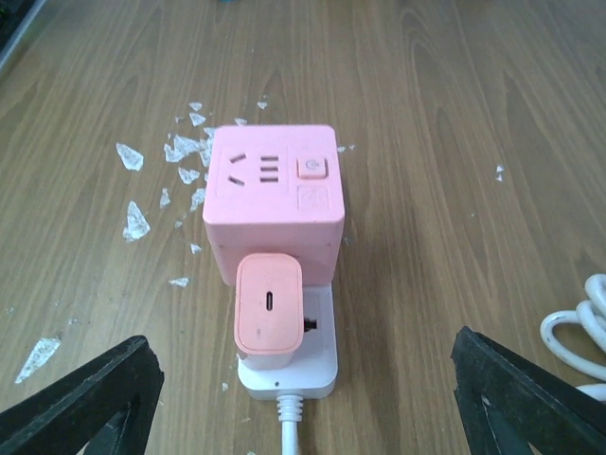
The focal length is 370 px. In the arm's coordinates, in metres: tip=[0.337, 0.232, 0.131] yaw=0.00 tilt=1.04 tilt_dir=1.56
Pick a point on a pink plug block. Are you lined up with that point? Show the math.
Pink plug block: pixel (275, 191)
Spot straight below the gripper: (302, 410)
Offset right in the image ~ -0.012 m
Offset up in the image ~ 0.075 m
Image right, in the arm's axes = (cos(yaw), sin(yaw)) = (cos(0.00), sin(0.00)) = (1.000, 0.000)
Image up, in the arm's axes = (-sin(yaw), cos(yaw)) = (0.000, 1.000)
Move = offset right * image right + offset up * image up = -0.012 * (1.000, 0.000) + 0.075 * (0.000, 1.000) = (-0.012, 0.075) m
Target = tip + move = (0.337, 0.232) + (-0.012, 0.075) = (0.325, 0.307) m
Distance to move = sqrt((-0.012)**2 + 0.075**2) = 0.076 m
Lined up (within 0.02 m)? 0.076 >= 0.02, so no
